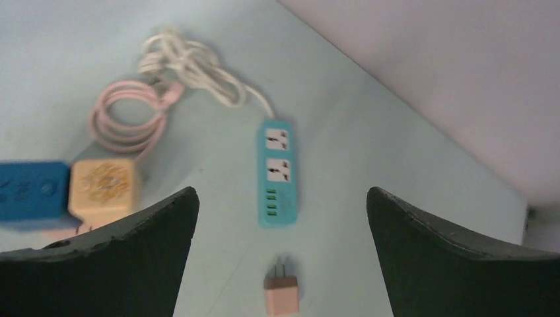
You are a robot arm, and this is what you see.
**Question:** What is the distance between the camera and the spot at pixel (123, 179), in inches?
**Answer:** 11.5in

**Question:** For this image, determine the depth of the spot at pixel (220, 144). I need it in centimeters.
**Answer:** 43.4cm

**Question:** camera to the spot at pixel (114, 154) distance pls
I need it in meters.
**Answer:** 0.381m

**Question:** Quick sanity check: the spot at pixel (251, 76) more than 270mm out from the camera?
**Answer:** Yes

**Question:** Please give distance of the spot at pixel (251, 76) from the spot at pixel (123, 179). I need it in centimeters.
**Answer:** 28.5cm

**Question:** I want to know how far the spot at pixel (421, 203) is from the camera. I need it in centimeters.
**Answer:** 51.1cm

